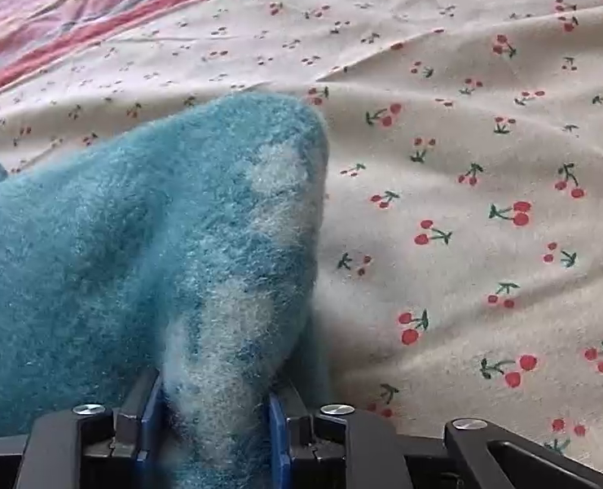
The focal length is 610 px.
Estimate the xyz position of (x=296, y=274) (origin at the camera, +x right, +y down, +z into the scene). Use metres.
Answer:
(-0.001, 0.007, 0.144)

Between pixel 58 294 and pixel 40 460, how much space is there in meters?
0.09

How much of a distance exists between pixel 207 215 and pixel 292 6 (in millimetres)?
311

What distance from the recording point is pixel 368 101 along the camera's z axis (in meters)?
0.30

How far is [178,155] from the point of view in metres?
0.18

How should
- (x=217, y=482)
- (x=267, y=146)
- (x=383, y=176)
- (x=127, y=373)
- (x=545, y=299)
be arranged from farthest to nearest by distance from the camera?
(x=383, y=176)
(x=545, y=299)
(x=267, y=146)
(x=127, y=373)
(x=217, y=482)

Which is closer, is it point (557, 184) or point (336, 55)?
point (557, 184)

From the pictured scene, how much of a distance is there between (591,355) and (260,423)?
0.13 m

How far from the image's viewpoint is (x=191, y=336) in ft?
0.43

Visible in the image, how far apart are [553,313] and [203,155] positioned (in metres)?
0.13

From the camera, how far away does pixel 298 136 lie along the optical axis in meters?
0.18

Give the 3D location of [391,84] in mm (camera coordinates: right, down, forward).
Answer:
(50, -86, 321)

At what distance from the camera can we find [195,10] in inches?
18.54

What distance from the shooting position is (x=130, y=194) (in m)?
0.17

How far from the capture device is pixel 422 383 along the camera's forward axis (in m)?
0.20

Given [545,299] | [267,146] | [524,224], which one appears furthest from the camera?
[524,224]

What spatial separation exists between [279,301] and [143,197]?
58mm

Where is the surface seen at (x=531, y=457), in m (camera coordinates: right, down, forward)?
(0.034, 0.031, 0.081)

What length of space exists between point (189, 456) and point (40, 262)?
0.264 feet

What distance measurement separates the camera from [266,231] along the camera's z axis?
0.489 ft

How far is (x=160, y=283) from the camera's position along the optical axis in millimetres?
148

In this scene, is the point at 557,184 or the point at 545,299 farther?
the point at 557,184

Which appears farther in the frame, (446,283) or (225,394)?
(446,283)
